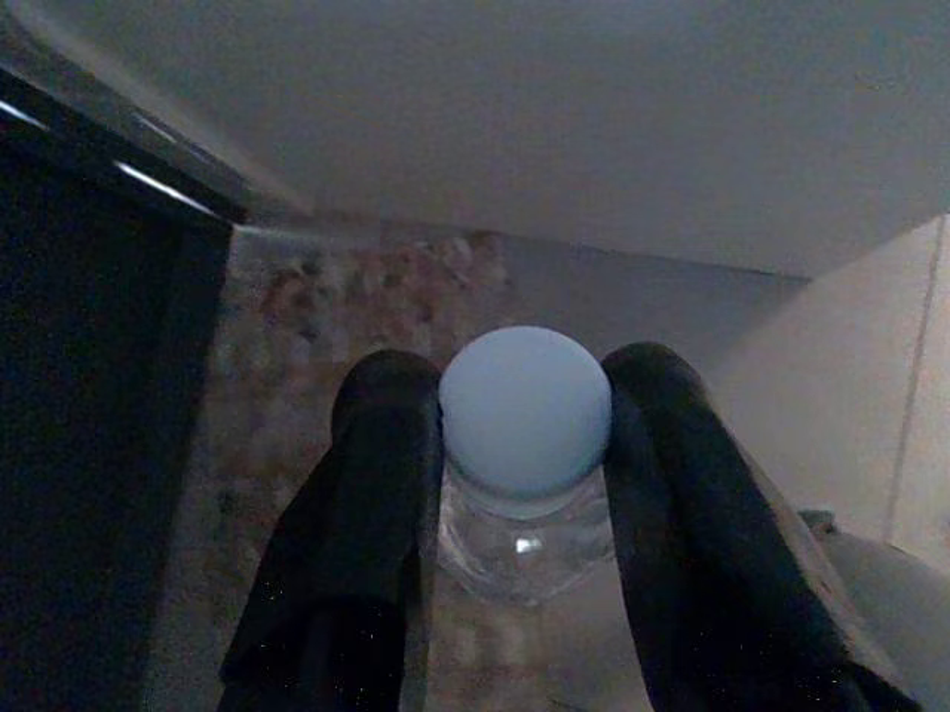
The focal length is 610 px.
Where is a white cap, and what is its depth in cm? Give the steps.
Position in the image: (523, 393)
Opposite edges: (517, 326), (539, 515)
Size in pixels = √((539 - 517)² + (515 - 326)²) = 190 px
True size ≈ 2.9 cm
Distance from the camera = focal length · true size / size in pixels = 610 · 2.9 / 190 = 9.3 cm
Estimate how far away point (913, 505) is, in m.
0.586
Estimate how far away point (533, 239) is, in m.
0.660
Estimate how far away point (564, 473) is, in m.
0.085
